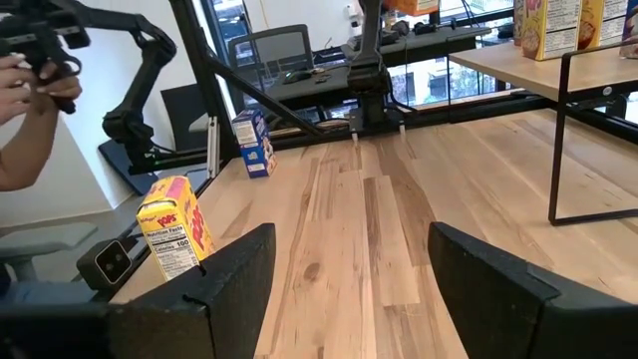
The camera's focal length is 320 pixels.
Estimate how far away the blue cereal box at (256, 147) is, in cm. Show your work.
Real size ≈ 13.2 cm
Opposite edges: (244, 110), (266, 175)
Size in the image = √((266 - 244)² + (175 - 110)²) = 69 px
Distance = focal length × real size / size in the image = 320 × 13.2 / 69 = 61.2 cm
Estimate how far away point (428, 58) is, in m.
1.072
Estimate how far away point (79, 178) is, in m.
2.637
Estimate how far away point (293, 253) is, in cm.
40.4
